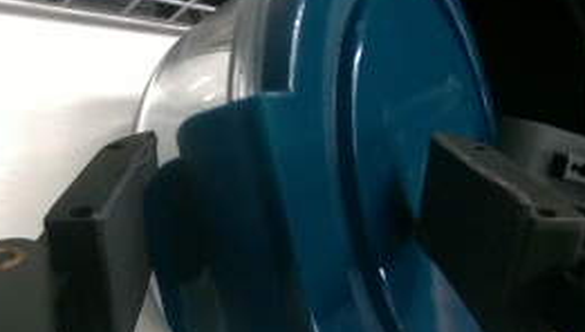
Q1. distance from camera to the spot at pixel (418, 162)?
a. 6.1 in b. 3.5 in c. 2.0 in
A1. a. 6.1 in

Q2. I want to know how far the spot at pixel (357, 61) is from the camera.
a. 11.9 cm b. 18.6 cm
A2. a. 11.9 cm

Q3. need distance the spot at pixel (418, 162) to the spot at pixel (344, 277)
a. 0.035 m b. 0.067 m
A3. b. 0.067 m

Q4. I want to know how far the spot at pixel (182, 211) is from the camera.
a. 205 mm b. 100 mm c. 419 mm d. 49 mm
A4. b. 100 mm

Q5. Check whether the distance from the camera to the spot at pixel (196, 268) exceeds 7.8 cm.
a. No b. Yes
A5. b. Yes

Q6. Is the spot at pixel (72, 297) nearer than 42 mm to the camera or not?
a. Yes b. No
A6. b. No

